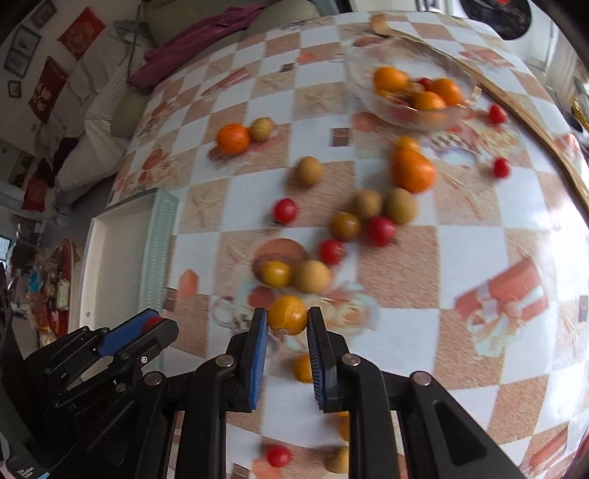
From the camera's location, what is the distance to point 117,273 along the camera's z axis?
0.278 metres

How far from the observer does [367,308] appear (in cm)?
16.4

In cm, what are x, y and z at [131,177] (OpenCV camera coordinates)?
(-29.3, -11.9, 34.7)

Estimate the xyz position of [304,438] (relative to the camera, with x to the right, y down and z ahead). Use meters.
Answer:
(0.010, 0.162, 0.144)

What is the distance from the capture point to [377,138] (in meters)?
0.203

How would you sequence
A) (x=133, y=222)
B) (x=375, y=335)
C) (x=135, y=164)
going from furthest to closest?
1. (x=135, y=164)
2. (x=133, y=222)
3. (x=375, y=335)

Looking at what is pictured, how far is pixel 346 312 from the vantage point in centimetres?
16.9

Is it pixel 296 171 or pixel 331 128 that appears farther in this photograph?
pixel 331 128

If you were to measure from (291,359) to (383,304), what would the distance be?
0.275 feet

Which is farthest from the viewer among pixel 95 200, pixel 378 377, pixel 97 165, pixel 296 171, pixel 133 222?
pixel 95 200

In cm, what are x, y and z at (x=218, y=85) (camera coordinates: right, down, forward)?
(-12.7, -27.1, 33.4)

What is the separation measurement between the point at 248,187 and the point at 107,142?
51.23 inches

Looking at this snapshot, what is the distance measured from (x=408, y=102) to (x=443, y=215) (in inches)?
4.40

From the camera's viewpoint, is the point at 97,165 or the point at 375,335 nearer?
the point at 375,335

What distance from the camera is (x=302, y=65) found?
276mm

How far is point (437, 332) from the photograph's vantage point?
0.461 ft

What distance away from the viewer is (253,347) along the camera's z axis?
7.9 cm

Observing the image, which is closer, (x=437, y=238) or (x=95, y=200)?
(x=437, y=238)

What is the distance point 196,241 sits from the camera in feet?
0.785

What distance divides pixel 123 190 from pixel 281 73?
0.333 meters

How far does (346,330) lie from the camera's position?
16.5 cm

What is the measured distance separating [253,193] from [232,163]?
55 millimetres

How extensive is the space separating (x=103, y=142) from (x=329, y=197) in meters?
1.396
